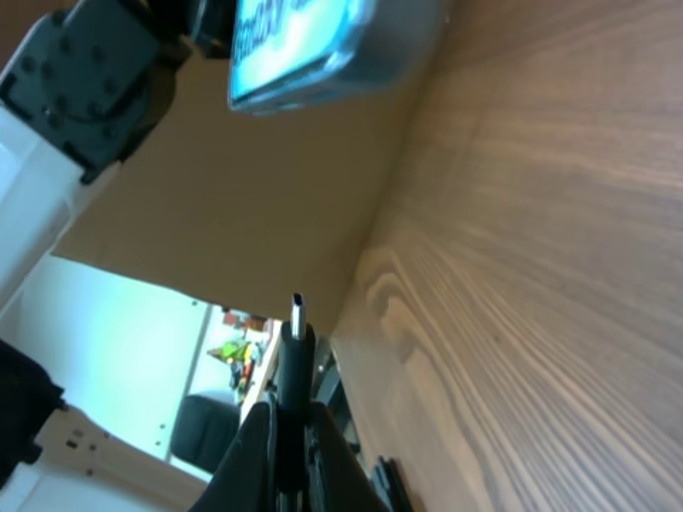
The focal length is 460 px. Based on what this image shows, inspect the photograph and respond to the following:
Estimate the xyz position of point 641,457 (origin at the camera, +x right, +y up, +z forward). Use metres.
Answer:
(0.165, -0.112, 0.274)

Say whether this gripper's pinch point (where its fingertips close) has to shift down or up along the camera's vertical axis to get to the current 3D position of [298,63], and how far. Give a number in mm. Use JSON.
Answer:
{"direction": "up", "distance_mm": 55}

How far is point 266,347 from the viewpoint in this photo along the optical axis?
228.5cm

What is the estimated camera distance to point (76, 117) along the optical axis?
0.669ft

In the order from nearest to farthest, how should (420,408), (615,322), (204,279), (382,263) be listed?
1. (615,322)
2. (420,408)
3. (382,263)
4. (204,279)

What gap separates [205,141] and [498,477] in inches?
24.87

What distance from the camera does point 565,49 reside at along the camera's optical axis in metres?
0.45

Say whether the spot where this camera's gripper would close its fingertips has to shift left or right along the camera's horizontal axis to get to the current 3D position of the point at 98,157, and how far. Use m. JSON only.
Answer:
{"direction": "left", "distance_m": 0.111}

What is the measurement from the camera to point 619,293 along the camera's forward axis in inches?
12.52

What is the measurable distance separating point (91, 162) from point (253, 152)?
0.57 m

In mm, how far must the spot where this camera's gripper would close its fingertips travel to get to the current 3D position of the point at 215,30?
181

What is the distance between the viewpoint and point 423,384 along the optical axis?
52.4cm

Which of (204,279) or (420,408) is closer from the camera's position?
(420,408)

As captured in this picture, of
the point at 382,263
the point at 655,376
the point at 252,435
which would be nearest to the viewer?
the point at 252,435

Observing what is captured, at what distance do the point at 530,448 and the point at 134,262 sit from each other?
2.261ft

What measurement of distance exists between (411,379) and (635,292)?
0.29 metres

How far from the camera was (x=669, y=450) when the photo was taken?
261 millimetres

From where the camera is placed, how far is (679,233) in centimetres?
29.1

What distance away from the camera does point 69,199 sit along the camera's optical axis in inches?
9.02

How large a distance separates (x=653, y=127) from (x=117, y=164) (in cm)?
34.4

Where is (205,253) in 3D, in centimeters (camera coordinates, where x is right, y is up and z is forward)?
(-24.7, 0.4, 81.5)

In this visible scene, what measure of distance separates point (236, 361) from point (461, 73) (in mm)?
2108

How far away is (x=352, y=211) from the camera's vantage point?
0.85 metres

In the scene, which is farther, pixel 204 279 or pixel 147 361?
pixel 147 361

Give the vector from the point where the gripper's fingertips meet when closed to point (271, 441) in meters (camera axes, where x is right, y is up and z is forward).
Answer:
(-0.001, 0.005, -0.021)

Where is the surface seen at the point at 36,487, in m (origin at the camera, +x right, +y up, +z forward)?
(-0.199, -0.152, 0.280)
